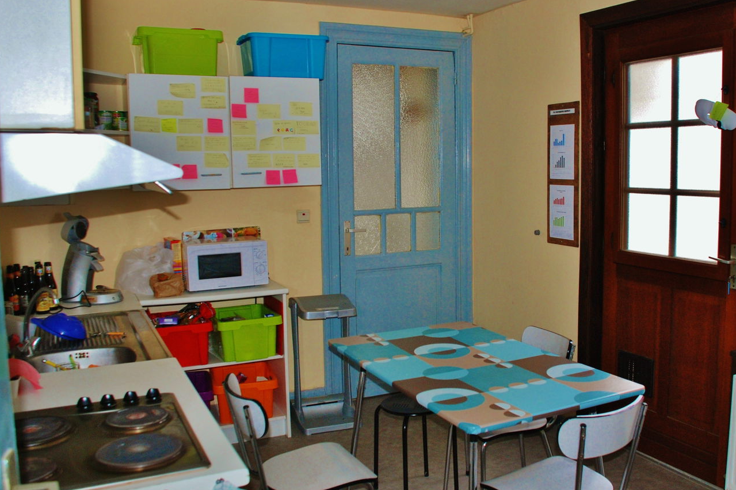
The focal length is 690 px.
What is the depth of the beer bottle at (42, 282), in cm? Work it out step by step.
Edge pixels: (41, 262), (43, 312)
Real span: about 22.4 cm
Apparent span = sqrt((43 - 41)^2 + (312 - 262)^2) = 50 px
Distance from the camera = focal length * real span / apparent span = 690 * 22.4 / 50 = 309.1 cm
